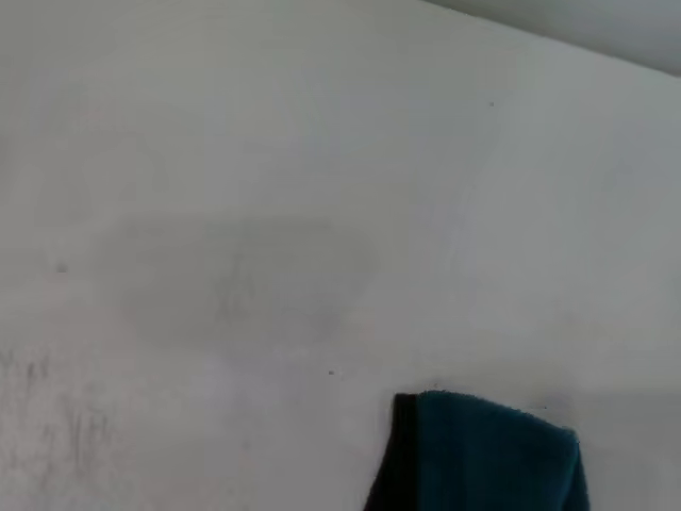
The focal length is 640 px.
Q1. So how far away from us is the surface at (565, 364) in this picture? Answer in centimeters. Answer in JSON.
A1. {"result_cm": 26.7}

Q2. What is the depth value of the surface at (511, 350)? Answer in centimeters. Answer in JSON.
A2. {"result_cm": 26.7}

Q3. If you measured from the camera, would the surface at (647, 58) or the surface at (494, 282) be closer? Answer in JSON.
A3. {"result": "surface at (494, 282)"}

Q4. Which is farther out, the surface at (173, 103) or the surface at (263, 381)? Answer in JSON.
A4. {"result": "surface at (173, 103)"}

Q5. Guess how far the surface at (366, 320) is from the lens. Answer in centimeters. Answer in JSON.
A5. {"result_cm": 26.7}

